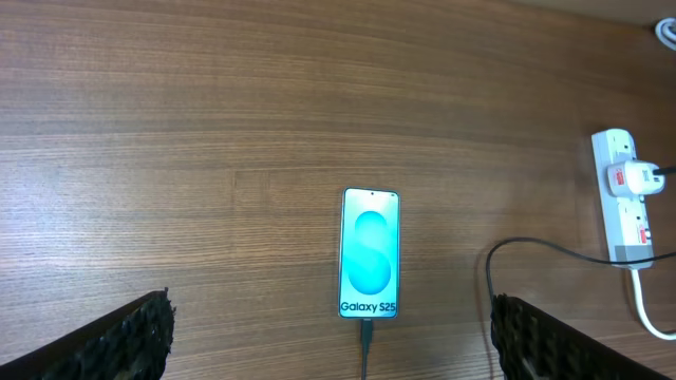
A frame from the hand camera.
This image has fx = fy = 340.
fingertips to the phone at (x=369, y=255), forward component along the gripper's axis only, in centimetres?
24.9 cm.
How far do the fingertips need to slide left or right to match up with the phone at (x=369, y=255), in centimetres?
Right: 3.5 cm.
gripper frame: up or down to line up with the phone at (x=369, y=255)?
Down.
